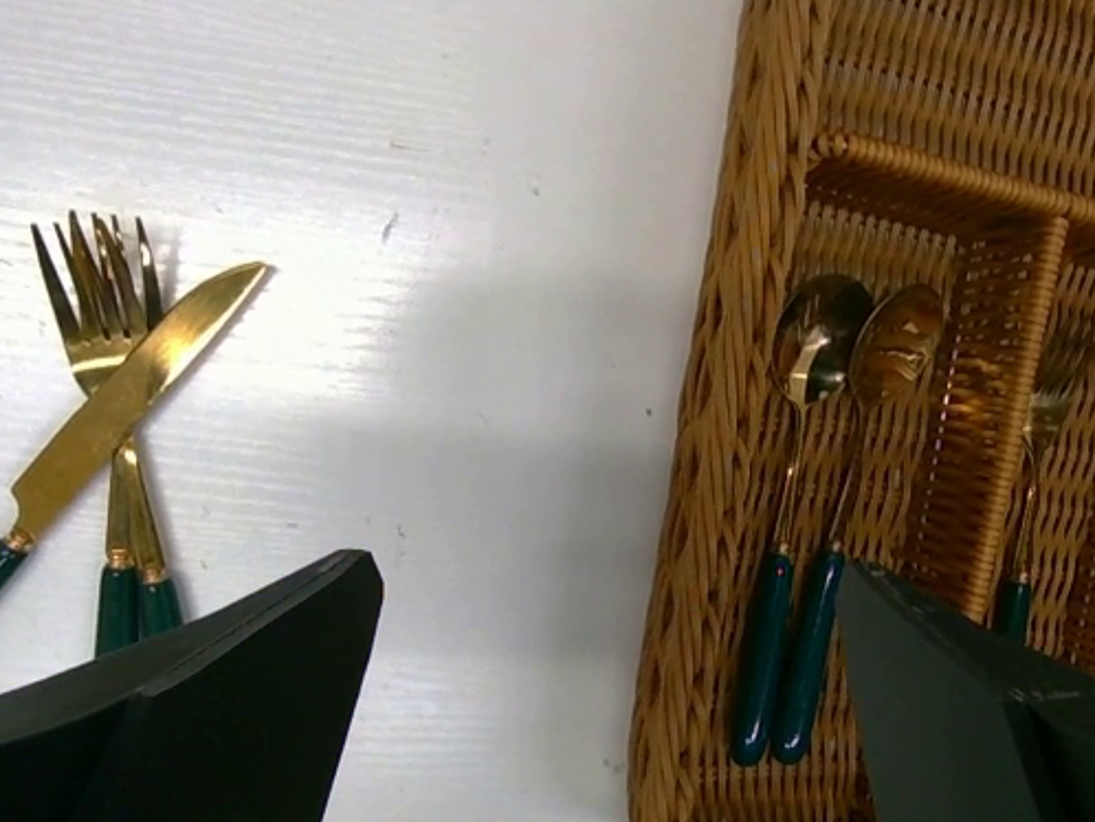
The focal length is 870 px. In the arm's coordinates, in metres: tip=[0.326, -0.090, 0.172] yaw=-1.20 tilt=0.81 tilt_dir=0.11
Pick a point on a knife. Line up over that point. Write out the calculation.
Knife: pixel (86, 442)
Where the gripper would land: (499, 475)
Gap right in the image ~ -0.128 m
Gap up in the image ~ 0.012 m
Image right, in the arm's axes = (cos(yaw), sin(yaw)) = (cos(-1.20), sin(-1.20)) = (0.362, -0.932)
Image up, in the arm's axes = (-sin(yaw), cos(yaw)) = (0.932, 0.362)
Move = gap right * image right + gap up * image up = -0.128 * (0.362, -0.932) + 0.012 * (0.932, 0.362) = (-0.035, 0.124) m
New position = tip + move = (0.326, -0.090) + (-0.035, 0.124) = (0.291, 0.034) m
Length of the move = sqrt((-0.035)**2 + 0.124**2) = 0.129 m
Lined up before the move (within 0.02 m)? 0.129 >= 0.02, so no
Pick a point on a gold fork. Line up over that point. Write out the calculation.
Gold fork: pixel (139, 603)
Where the gripper would land: (499, 475)
Gap right in the image ~ -0.115 m
Gap up in the image ~ -0.039 m
Image right, in the arm's axes = (cos(yaw), sin(yaw)) = (cos(-1.20), sin(-1.20)) = (0.362, -0.932)
Image up, in the arm's axes = (-sin(yaw), cos(yaw)) = (0.932, 0.362)
Move = gap right * image right + gap up * image up = -0.115 * (0.362, -0.932) + (-0.039) * (0.932, 0.362) = (-0.078, 0.093) m
New position = tip + move = (0.326, -0.090) + (-0.078, 0.093) = (0.248, 0.003) m
Length of the move = sqrt((-0.078)**2 + 0.093**2) = 0.121 m
Lined up before the move (within 0.02 m)? 0.121 >= 0.02, so no
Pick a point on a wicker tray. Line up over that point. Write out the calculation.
Wicker tray: pixel (1063, 130)
Where the gripper would land: (499, 475)
Gap right in the image ~ 0.212 m
Gap up in the image ~ 0.130 m
Image right, in the arm's axes = (cos(yaw), sin(yaw)) = (cos(-1.20), sin(-1.20)) = (0.362, -0.932)
Image up, in the arm's axes = (-sin(yaw), cos(yaw)) = (0.932, 0.362)
Move = gap right * image right + gap up * image up = 0.212 * (0.362, -0.932) + 0.130 * (0.932, 0.362) = (0.198, -0.151) m
New position = tip + move = (0.326, -0.090) + (0.198, -0.151) = (0.524, -0.241) m
Length of the move = sqrt(0.198**2 + (-0.151)**2) = 0.249 m
Lined up before the move (within 0.02 m)? 0.249 >= 0.02, so no
